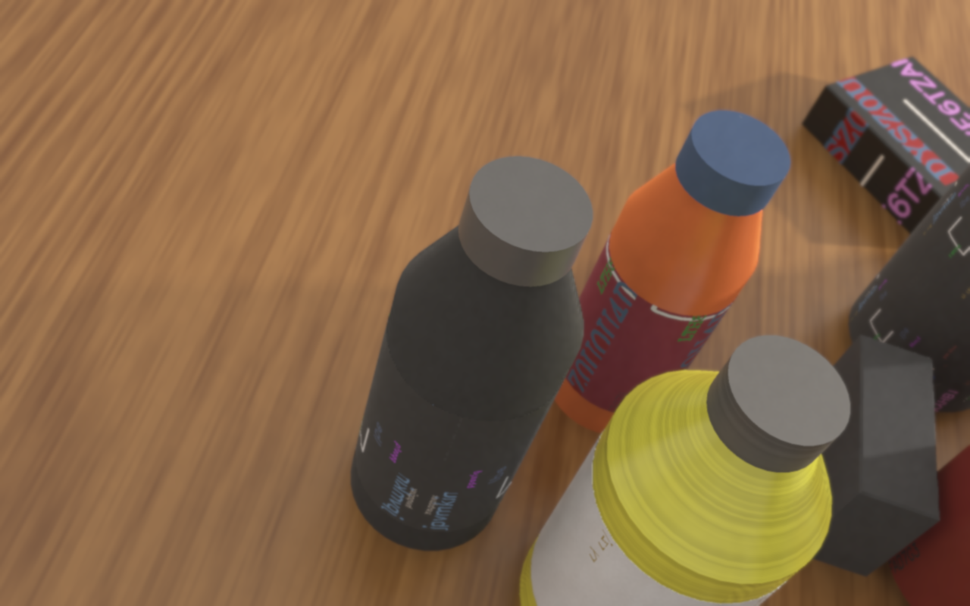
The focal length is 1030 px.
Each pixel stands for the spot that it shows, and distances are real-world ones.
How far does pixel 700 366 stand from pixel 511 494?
0.333 ft

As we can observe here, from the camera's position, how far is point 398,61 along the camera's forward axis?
0.478 metres

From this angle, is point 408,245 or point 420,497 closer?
point 420,497

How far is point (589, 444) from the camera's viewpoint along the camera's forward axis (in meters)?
0.375

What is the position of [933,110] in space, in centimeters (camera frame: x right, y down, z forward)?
(21.8, -9.4, 50.3)

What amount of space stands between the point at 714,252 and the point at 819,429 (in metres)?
0.084

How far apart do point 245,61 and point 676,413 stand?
28.5 centimetres

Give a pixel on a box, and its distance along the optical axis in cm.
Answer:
(895,135), 48.3 cm

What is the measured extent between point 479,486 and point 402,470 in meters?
0.023

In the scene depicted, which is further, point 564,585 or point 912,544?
point 912,544

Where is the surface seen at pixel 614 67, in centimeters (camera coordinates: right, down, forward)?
(6.4, -11.7, 51.2)

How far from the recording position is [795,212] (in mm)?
476

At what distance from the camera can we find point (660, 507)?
251 millimetres

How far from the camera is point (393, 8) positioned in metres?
0.501

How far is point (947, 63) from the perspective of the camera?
581mm

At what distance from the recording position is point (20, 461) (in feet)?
1.065

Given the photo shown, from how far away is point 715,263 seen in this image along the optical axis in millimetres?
307

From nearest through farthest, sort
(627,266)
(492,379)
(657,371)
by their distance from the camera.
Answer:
(492,379), (627,266), (657,371)
